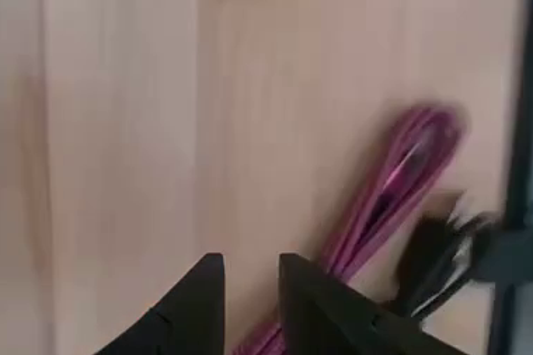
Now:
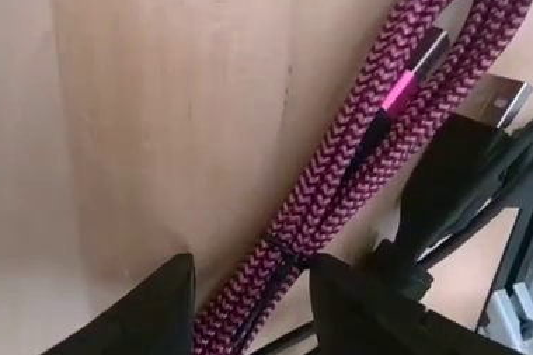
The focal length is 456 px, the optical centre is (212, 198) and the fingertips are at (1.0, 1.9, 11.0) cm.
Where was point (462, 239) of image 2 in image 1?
[442, 299]
